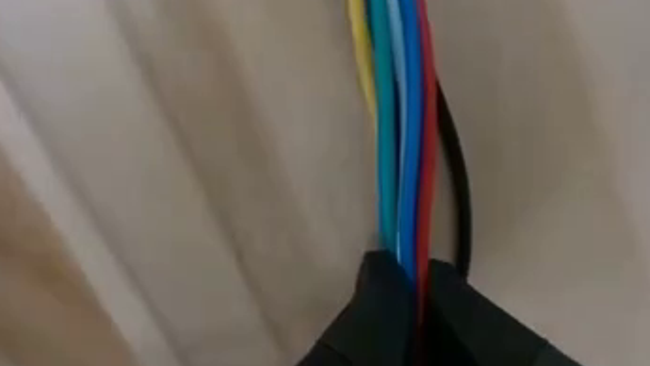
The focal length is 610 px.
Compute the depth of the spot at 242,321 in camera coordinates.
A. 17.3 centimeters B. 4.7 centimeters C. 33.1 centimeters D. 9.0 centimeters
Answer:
D
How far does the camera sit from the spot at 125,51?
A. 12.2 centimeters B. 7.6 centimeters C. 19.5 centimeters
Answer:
B
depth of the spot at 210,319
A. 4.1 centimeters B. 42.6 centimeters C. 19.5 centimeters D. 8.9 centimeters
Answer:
D
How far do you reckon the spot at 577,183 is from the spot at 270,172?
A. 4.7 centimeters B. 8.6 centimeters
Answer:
A
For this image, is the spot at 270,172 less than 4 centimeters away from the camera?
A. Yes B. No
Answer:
B
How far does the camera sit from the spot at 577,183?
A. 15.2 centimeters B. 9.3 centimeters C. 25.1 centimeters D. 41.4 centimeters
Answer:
B
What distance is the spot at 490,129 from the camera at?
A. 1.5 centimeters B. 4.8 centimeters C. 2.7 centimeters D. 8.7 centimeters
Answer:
D
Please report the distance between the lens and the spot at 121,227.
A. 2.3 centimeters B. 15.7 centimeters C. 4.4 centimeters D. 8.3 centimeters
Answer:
D
